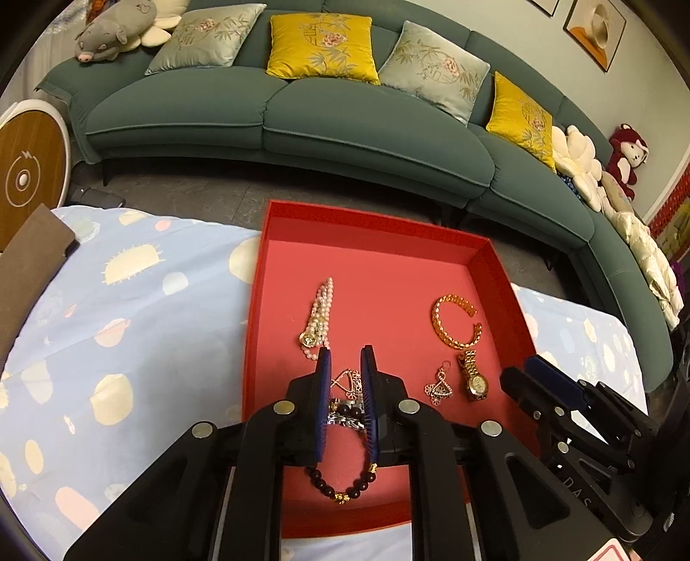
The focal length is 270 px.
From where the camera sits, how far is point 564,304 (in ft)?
1.111

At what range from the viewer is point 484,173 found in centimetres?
69.9

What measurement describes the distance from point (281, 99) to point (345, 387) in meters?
0.734

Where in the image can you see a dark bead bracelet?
(340, 483)

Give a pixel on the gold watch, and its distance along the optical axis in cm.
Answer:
(474,375), 21.1 cm

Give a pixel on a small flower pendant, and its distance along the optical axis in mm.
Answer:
(347, 381), 196 mm

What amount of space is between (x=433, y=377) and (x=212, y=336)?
0.186 metres

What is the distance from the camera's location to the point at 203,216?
76.1cm

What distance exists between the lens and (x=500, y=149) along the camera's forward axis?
30.20 inches

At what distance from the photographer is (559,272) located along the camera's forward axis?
116.0 cm

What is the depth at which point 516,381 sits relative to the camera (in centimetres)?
13.0

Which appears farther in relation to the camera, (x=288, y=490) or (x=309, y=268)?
(x=309, y=268)

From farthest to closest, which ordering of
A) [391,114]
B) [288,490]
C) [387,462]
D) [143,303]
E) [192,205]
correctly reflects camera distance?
[192,205], [391,114], [143,303], [288,490], [387,462]

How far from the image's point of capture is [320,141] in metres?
0.625

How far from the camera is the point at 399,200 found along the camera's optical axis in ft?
3.428

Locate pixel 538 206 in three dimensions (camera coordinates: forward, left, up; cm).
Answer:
(74.2, -68.9, 30.1)

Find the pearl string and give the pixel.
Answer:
(321, 314)

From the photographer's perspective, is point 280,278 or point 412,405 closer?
point 412,405

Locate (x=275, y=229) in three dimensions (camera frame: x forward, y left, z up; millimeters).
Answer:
(240, 67, 57)

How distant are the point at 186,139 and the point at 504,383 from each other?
2.840 ft

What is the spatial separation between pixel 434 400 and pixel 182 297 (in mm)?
228
